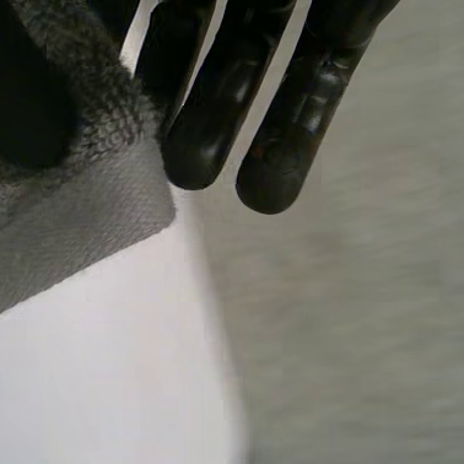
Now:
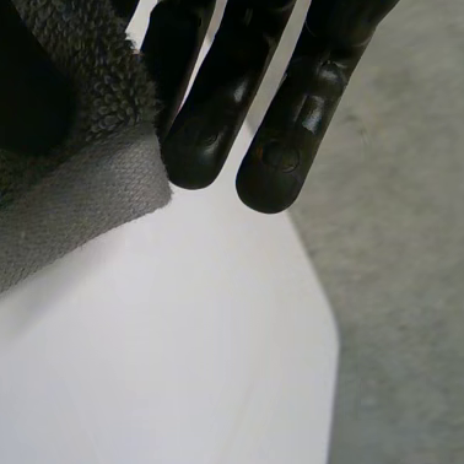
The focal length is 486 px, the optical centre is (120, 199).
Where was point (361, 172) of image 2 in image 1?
[282, 314]
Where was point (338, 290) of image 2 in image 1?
[249, 414]
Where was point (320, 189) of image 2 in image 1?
[246, 320]
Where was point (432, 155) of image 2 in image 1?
[345, 316]
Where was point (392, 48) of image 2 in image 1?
[322, 214]
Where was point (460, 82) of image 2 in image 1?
[376, 260]
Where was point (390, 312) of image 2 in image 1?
[292, 447]
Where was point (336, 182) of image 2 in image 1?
[260, 317]
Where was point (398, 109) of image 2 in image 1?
[320, 269]
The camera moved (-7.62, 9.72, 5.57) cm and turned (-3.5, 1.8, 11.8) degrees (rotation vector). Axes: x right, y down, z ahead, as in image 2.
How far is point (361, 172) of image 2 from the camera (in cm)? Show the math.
In image 1: (282, 314)
Lens distortion: small
Corrected for the turn = (282, 314) rotated by (3.5, -1.8, -11.8) degrees = (280, 249)
Shift in x = 280 − 361 = -81 px
Pixels from centre = 280 − 120 = 160 px
Depth = (focal length × move right − pixels from centre × move ahead) / shift = (486 × (-7.62) − 160 × 5.57) / (-81) = (-3703.32 − 891.2) / (-81) = -4594.52 / (-81) = 56.7 cm
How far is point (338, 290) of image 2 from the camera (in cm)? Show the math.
In image 1: (249, 414)
Lens distortion: small
Corrected for the turn = (249, 414) rotated by (3.5, -1.8, -11.8) degrees = (267, 350)
Shift in x = 267 − 338 = -71 px
Pixels from centre = 267 − 120 = 147 px
Depth = (focal length × move right − pixels from centre × move ahead) / shift = (486 × (-7.62) − 147 × 5.57) / (-71) = (-3703.32 − 818.79) / (-71) = -4522.11 / (-71) = 63.7 cm
